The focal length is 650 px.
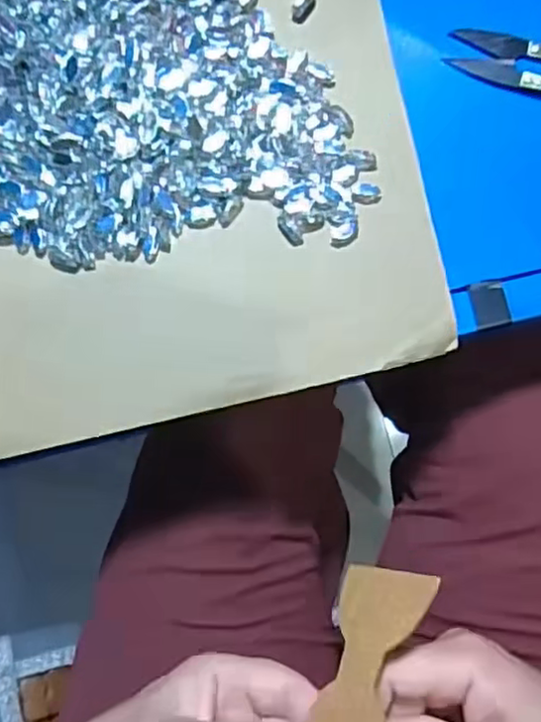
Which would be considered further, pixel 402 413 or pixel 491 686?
pixel 402 413

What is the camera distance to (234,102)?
11.67 inches

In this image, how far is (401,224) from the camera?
29.8 centimetres

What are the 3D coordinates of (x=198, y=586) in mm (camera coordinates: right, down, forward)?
(-43, 136, 381)

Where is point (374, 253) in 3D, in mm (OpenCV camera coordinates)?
(47, -48, 298)

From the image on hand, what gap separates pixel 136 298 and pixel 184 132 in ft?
0.24

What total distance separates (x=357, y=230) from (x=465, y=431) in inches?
5.70

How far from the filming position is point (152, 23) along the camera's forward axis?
0.972 feet

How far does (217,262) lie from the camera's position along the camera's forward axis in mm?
303

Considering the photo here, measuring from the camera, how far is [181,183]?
29.6cm

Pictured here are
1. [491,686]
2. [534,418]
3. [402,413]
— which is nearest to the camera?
[491,686]

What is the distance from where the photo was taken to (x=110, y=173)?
0.29 meters

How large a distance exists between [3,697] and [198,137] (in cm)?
39.4

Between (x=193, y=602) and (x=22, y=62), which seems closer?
(x=22, y=62)

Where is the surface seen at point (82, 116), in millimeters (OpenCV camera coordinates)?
(-78, -102, 291)

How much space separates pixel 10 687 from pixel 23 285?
0.31 metres

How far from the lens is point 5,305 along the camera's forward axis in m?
0.30

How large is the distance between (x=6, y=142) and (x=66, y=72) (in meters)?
0.04

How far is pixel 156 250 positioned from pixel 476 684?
23.1 cm

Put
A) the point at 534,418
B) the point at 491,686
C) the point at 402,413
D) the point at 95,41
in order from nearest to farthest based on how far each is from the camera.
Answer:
the point at 491,686, the point at 95,41, the point at 534,418, the point at 402,413

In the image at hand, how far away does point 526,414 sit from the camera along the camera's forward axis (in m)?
0.37

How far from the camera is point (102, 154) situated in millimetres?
291

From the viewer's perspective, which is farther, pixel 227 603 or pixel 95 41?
pixel 227 603
